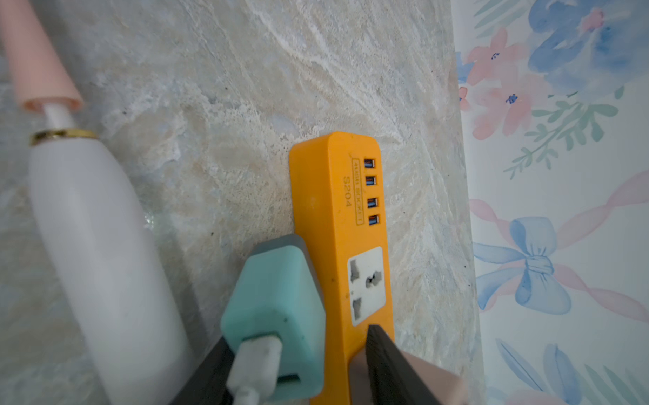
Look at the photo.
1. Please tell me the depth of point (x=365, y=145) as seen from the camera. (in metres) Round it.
0.14 m
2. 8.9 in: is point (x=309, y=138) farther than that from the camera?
no
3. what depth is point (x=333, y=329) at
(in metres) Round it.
0.12 m
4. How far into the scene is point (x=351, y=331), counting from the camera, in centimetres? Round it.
12 cm
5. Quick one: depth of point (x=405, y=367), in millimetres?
72 mm
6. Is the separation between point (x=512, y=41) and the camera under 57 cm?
yes
